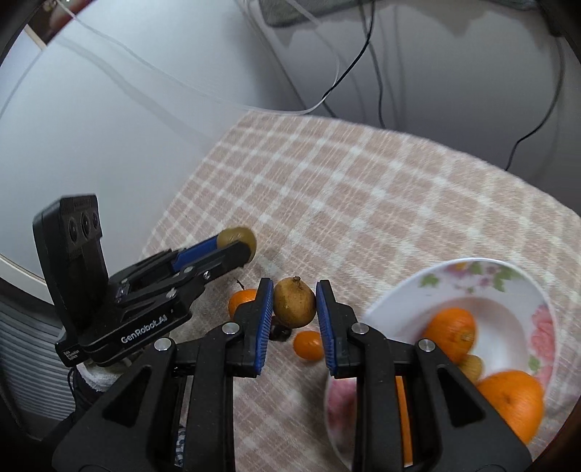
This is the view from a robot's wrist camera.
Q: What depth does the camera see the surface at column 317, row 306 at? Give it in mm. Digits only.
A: 111
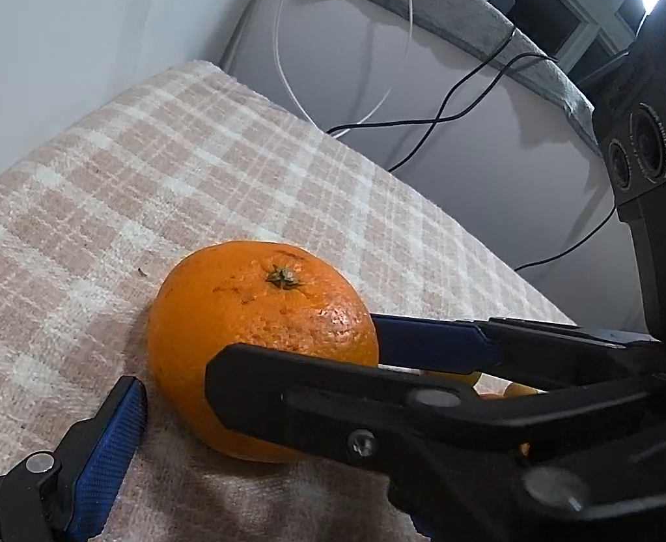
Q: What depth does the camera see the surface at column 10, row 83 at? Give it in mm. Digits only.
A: 97
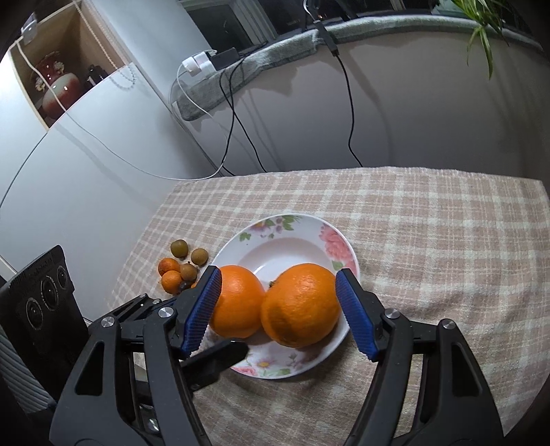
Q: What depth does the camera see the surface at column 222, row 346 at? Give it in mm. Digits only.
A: 94
